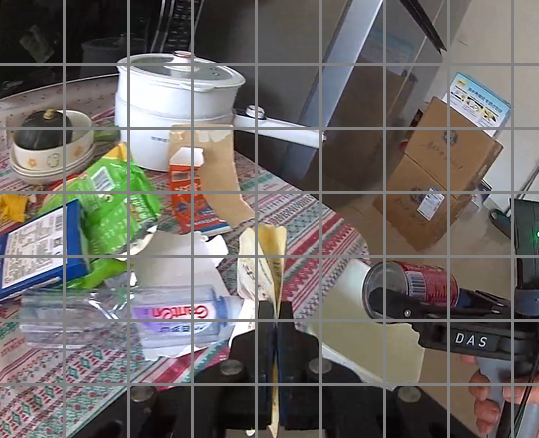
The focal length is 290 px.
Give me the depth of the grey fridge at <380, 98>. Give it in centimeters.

75.1 cm

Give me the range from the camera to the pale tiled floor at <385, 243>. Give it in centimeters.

111.8 cm

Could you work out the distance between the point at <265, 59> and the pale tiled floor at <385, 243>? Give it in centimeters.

84.1 cm

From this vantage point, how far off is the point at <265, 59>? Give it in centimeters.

65.8 cm

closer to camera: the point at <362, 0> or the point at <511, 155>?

The point at <362, 0>

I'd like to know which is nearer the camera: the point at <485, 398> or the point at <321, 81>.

The point at <485, 398>

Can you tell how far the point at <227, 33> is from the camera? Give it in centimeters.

70.2 cm

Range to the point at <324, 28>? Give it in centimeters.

53.0 cm

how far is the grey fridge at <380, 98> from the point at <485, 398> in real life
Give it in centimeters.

80.4 cm

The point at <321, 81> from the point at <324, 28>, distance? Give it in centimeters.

12.9 cm

